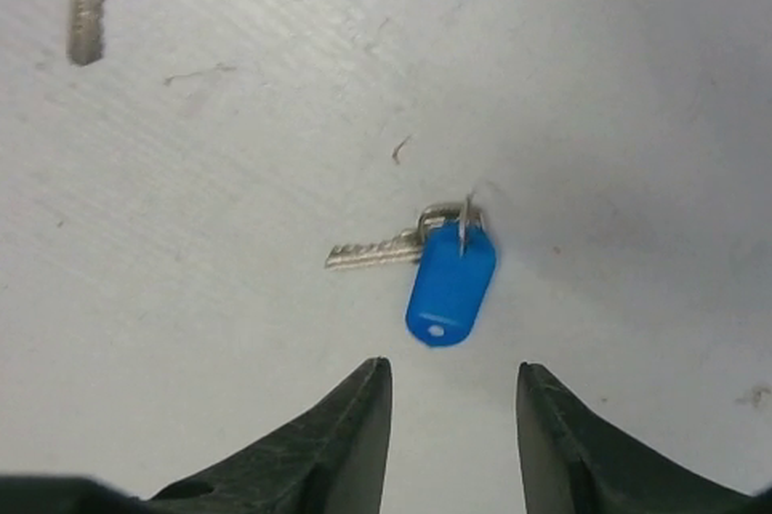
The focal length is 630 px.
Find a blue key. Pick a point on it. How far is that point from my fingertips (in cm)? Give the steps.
Where the fingertips would meet: at (453, 373), depth ≈ 14.9 cm
Blue key: at (454, 279), depth ≈ 19.5 cm
Forward = object depth - fingertip depth = 19.5 - 14.9 = 4.6 cm
Right of the fingertips ≈ -0.1 cm
Down from the fingertips ≈ -2.3 cm
Total distance = √(forward² + right² + down²) = √(4.6² + (-0.1)² + (-2.3)²) = 5.1 cm
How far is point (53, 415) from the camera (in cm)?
26.1
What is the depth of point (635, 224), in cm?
18.3
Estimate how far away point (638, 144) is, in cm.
16.9
